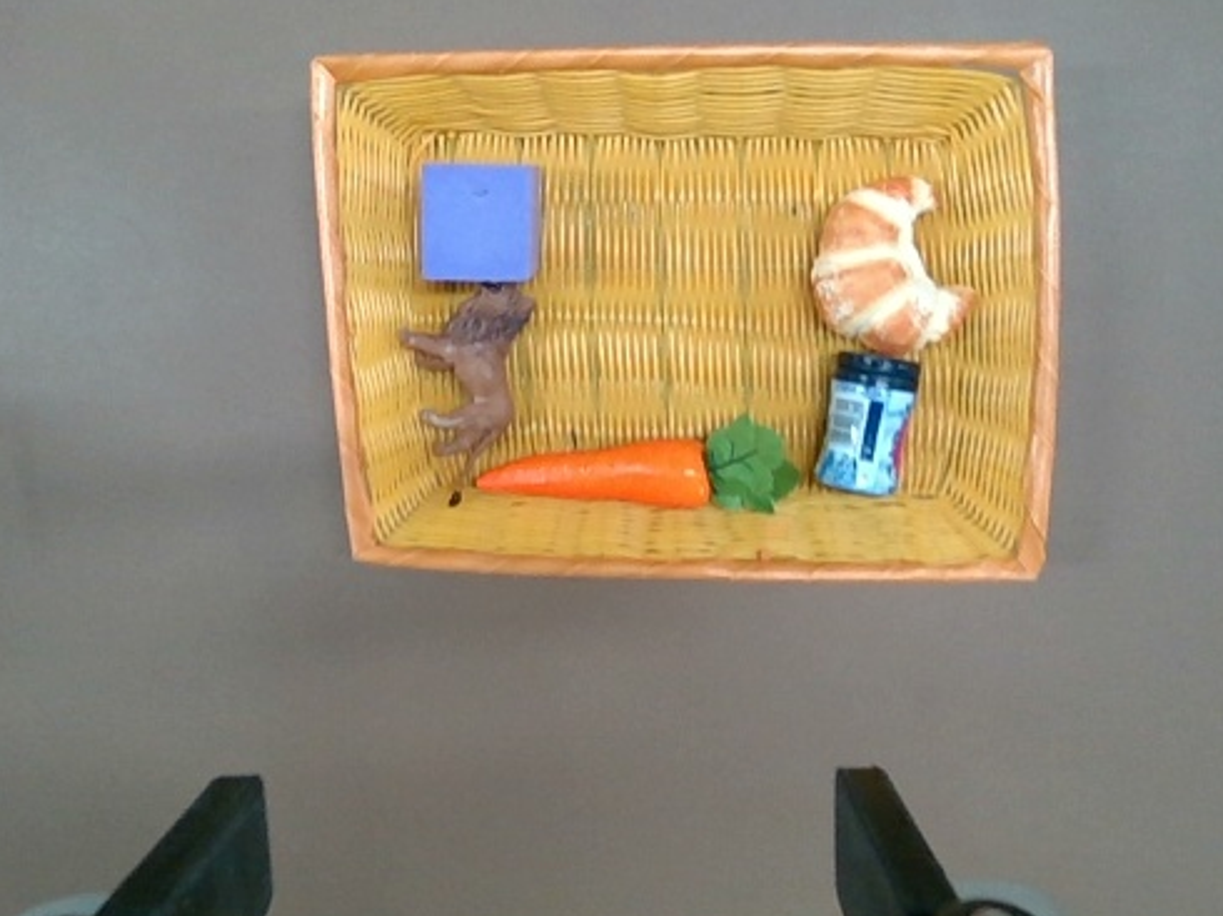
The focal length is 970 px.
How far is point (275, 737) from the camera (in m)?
0.641
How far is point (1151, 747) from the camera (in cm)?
59.7
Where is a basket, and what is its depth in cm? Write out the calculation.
Position in the image: (695, 165)
Edges: (328, 313), (1057, 313)
Span in the image = 1057 - 328 = 729 px
Actual span ~ 39.4 cm
Distance from the camera = focal length * actual span / span in the image = 970 * 39.4 / 729 = 52.4 cm
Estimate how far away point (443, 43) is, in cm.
57.1
